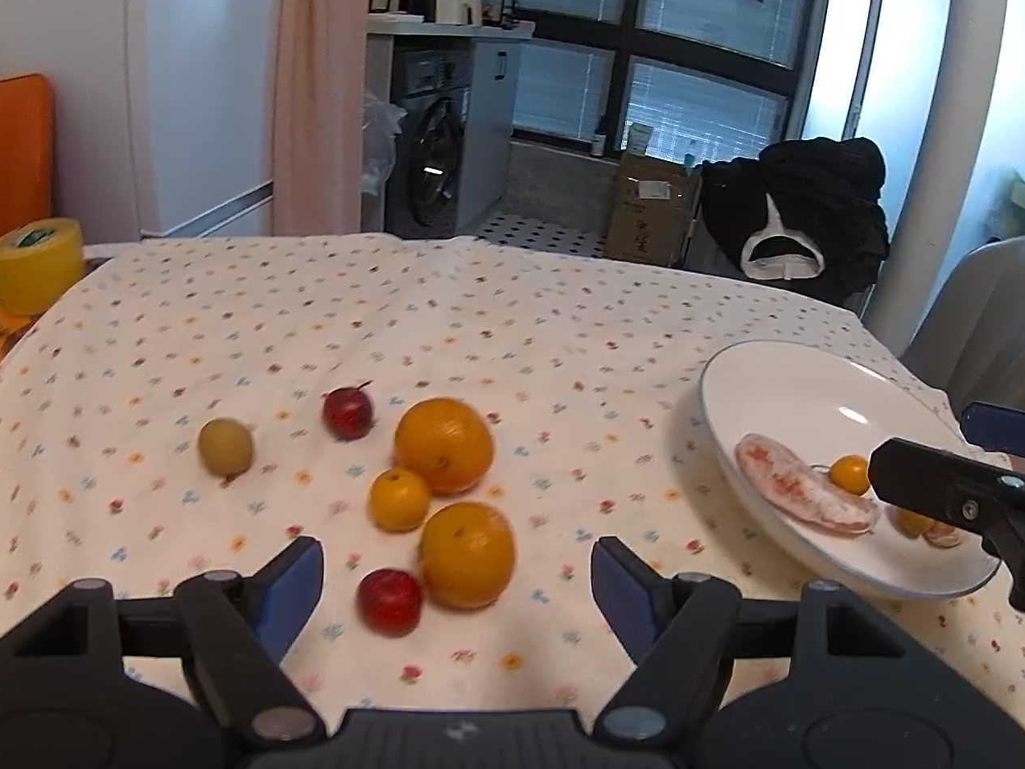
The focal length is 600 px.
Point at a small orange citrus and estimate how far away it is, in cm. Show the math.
Position in the image: (441, 436)
Edges: (405, 413), (483, 474)
Size in the image = √((483 − 405)² + (474 − 413)²) = 99 px
Physical size ≈ 4.2 cm
Depth = focal length × physical size ÷ size in the image = 600 × 4.2 ÷ 99 = 25.5 cm
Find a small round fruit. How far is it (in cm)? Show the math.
Position in the image: (401, 494)
Edges: (399, 468), (399, 532)
Size in the image = 532 − 468 = 64 px
Physical size ≈ 2.7 cm
Depth = focal length × physical size ÷ size in the image = 600 × 2.7 ÷ 64 = 25.3 cm
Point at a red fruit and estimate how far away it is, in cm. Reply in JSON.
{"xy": [387, 593], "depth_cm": 20.3}
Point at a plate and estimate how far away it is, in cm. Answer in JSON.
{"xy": [803, 396], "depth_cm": 33.7}
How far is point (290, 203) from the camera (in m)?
1.147
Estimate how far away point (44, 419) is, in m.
0.249
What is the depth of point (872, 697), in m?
0.054
